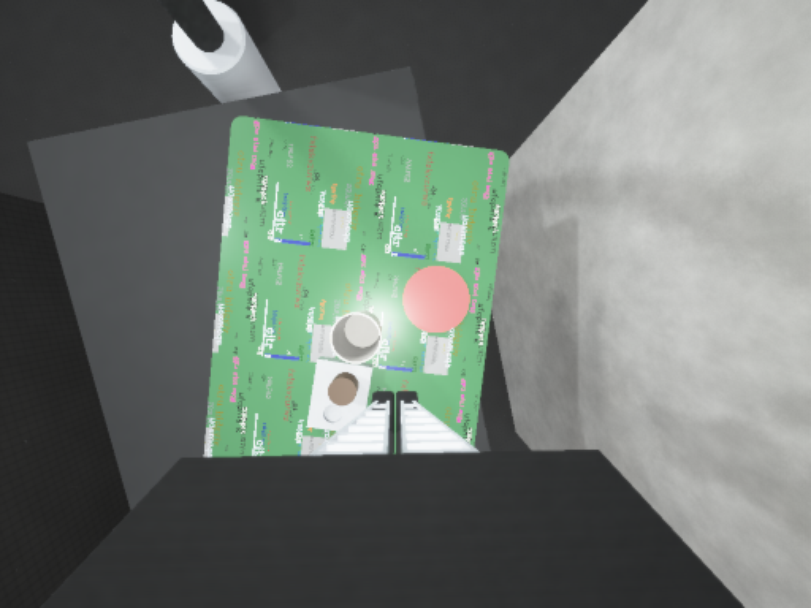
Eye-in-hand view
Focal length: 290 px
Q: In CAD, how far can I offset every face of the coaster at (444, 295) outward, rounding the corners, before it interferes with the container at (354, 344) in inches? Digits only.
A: 1.5
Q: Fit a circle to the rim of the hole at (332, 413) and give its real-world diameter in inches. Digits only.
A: 1.0
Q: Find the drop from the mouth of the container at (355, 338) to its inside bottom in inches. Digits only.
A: 2.8
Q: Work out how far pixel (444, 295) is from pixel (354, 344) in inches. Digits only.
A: 5.6
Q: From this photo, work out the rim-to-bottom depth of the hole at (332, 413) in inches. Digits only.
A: 0.2
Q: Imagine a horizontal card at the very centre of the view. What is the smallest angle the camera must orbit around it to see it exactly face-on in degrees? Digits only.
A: 3
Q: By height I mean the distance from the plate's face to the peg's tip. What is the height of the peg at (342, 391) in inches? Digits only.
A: 1.0
